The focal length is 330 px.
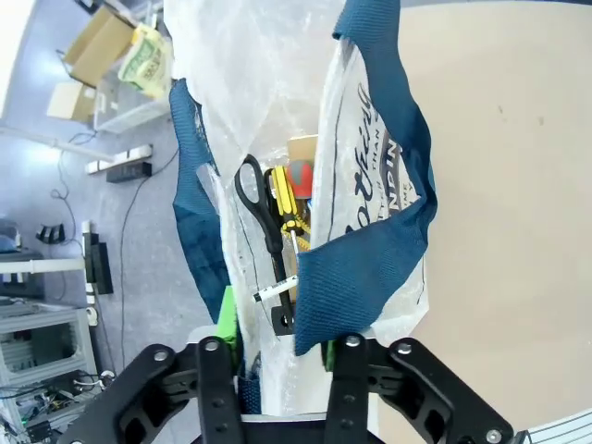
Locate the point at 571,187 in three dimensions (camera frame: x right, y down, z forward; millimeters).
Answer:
(331, -64, 315)

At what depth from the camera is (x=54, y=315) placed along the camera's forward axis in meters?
1.71

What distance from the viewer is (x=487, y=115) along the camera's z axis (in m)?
0.35

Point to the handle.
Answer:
[370, 268]

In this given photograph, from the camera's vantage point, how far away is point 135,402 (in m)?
0.08

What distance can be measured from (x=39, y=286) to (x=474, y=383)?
293.3 centimetres

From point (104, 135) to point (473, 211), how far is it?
2.17 metres

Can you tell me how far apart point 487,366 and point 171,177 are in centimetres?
165.6

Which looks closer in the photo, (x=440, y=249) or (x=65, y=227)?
(x=440, y=249)

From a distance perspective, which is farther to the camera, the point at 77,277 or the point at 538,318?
the point at 77,277

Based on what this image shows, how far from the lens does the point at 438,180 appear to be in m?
0.37

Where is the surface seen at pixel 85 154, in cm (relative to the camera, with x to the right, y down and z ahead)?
(-128.8, -49.9, 165.0)

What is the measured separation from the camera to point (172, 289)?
1648mm

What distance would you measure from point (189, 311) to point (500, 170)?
61.89 inches

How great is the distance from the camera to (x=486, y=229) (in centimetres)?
34.9

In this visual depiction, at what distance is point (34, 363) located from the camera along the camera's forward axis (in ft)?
5.12

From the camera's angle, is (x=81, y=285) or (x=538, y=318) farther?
(x=81, y=285)

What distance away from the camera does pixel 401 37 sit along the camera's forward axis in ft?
1.25
